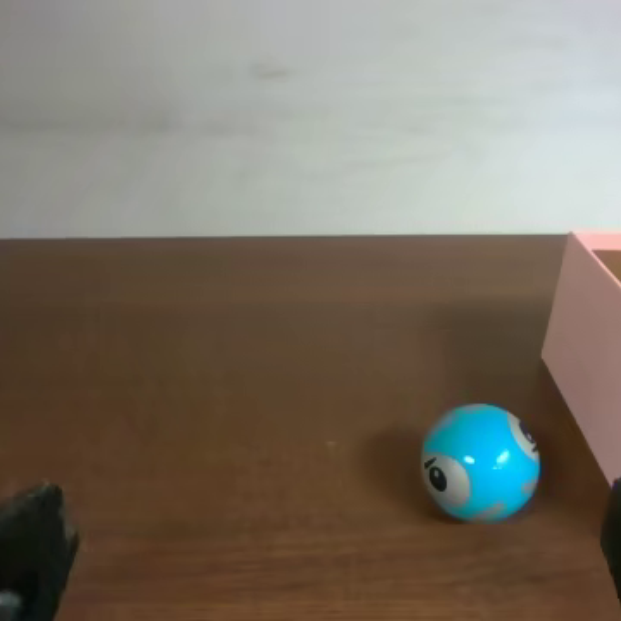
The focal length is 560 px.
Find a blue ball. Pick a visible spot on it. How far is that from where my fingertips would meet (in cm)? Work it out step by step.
Where the fingertips would meet: at (338, 510), depth ≈ 9.5 cm
Blue ball: at (482, 459), depth ≈ 26.5 cm
Forward = object depth − fingertip depth = 26.5 − 9.5 = 17.0 cm
Right of the fingertips ≈ 6.6 cm
Down from the fingertips ≈ 3.6 cm
Straight-line distance = √(forward² + right² + down²) = √(17.0² + 6.6² + 3.6²) = 18.6 cm
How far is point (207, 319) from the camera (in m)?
0.468
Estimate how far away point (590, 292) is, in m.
0.343
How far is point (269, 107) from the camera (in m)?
0.556
